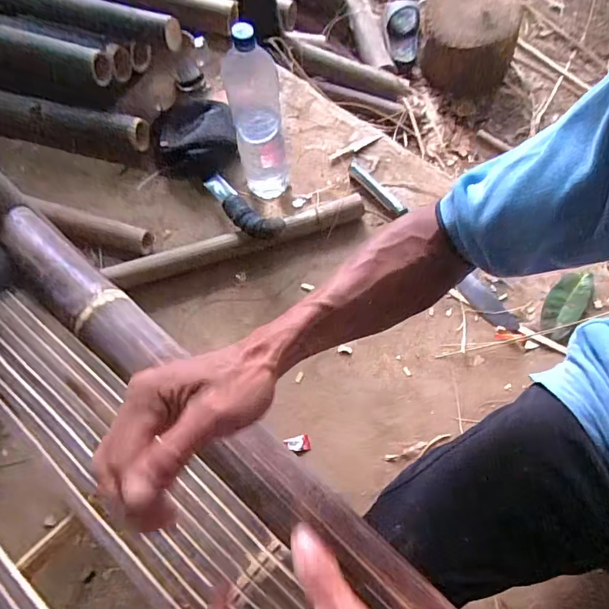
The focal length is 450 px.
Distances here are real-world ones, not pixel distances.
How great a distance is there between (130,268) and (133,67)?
47.2 cm

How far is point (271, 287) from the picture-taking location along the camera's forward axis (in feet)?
2.81

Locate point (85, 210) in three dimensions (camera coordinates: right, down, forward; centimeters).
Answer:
(-41.2, -17.4, 93.4)

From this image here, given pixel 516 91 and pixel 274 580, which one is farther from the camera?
pixel 516 91

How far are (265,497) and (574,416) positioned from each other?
34.5 cm

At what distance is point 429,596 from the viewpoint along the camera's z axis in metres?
0.34

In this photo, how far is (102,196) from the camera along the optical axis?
96.7 centimetres

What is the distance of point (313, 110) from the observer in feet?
3.42

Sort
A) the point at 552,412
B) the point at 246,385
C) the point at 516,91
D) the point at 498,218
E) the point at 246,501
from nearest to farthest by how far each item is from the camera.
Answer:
the point at 246,385, the point at 498,218, the point at 246,501, the point at 552,412, the point at 516,91

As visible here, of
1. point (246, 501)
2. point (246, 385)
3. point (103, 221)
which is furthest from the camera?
point (103, 221)

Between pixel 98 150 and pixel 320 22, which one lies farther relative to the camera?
pixel 320 22

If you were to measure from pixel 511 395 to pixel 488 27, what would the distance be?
1.04m

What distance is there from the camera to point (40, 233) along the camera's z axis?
0.52 meters

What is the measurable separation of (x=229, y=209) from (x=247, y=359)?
611 millimetres

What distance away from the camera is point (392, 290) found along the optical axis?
387mm

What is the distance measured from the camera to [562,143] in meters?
0.30

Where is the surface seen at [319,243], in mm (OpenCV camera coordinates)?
(34, -113, 886)

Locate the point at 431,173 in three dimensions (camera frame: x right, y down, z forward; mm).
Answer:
(271, -274, 957)

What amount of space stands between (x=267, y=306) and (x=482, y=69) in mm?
1011

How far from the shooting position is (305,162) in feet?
3.17

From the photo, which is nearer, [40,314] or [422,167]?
[40,314]

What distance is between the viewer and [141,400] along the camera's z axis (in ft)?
0.92

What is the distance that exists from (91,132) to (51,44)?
151mm
